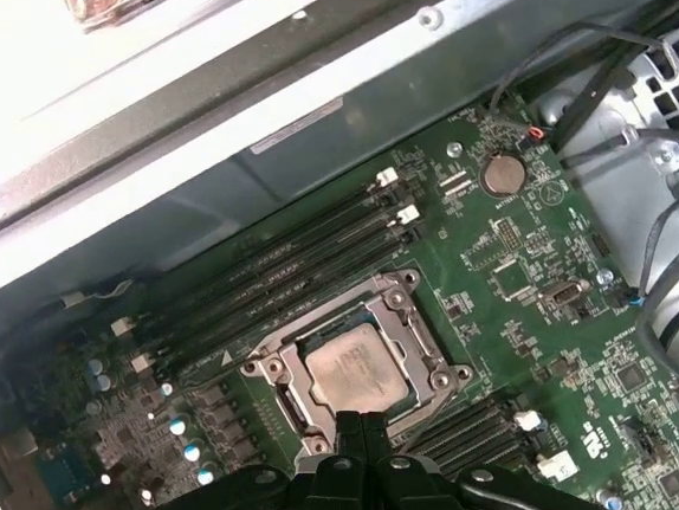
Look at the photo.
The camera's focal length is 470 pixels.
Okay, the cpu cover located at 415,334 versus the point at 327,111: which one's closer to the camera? The nearer one is the point at 327,111.
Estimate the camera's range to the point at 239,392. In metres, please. Its depth is about 0.240 m.
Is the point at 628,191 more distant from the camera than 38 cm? No.
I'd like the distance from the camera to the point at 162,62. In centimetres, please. It's about 26.0 cm away.
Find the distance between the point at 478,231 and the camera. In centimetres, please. Around 24.2 cm.
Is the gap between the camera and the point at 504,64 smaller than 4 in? No.
